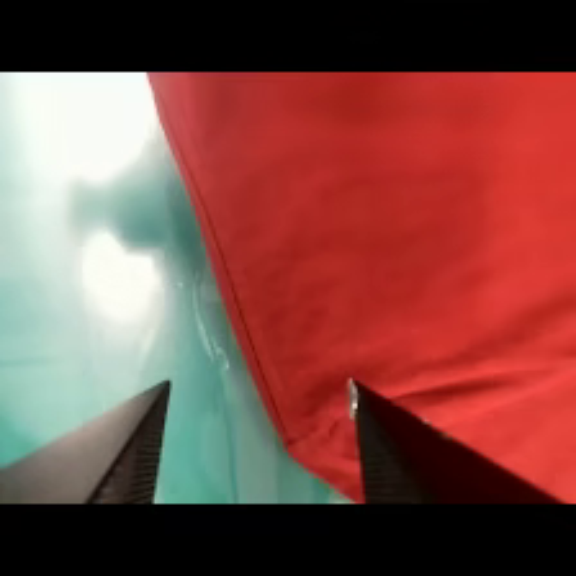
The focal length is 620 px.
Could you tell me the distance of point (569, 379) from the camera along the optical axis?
10.03 inches

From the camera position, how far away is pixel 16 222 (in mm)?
205

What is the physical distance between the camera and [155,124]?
0.20m

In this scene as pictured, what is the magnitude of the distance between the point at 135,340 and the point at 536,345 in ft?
0.52

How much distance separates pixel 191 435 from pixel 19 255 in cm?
9.5

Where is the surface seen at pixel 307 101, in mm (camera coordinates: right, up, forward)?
(12, 63, 199)

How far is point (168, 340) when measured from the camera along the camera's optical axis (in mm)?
228

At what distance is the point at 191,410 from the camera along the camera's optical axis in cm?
24.1

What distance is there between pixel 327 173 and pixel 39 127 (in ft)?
0.31

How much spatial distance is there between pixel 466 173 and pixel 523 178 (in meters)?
0.02

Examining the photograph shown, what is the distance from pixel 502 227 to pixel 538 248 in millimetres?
18

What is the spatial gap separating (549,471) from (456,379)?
0.07 metres

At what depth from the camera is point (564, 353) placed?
24.9 centimetres

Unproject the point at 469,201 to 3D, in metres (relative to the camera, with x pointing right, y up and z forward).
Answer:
(0.071, 0.034, 0.219)

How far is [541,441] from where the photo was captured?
10.53 inches

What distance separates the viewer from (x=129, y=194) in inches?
8.09

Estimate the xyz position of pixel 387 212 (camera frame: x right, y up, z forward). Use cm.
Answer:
(4.2, 3.0, 21.8)

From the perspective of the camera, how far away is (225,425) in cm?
24.6
